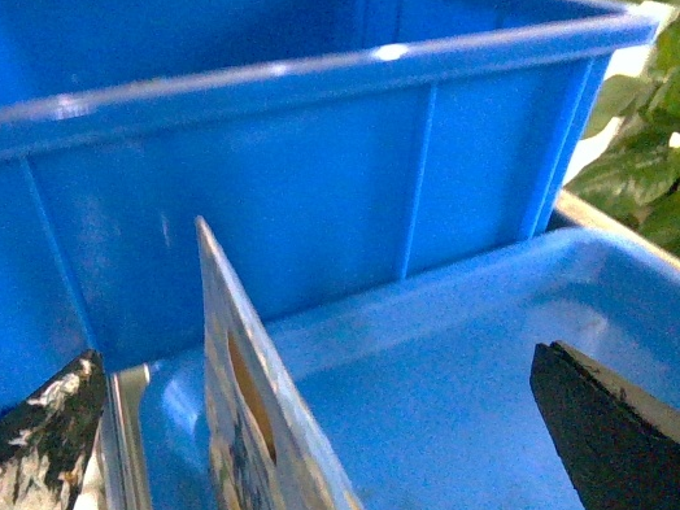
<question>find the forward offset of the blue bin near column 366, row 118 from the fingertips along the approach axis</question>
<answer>6.9in.</answer>
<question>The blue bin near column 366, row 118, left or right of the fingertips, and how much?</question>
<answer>Right: 1.3in.</answer>
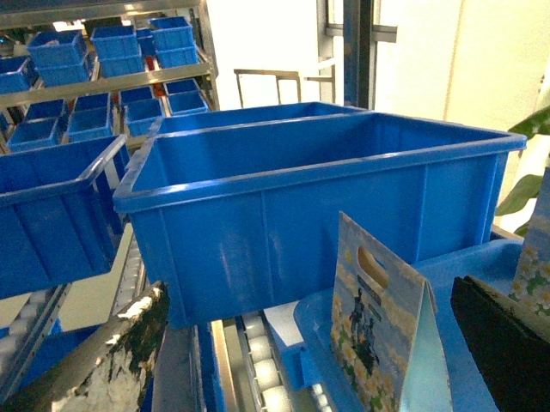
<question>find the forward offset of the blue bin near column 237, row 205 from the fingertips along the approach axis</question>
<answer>8.8in.</answer>
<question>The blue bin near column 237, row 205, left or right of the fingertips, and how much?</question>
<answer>Left: 2.2in.</answer>
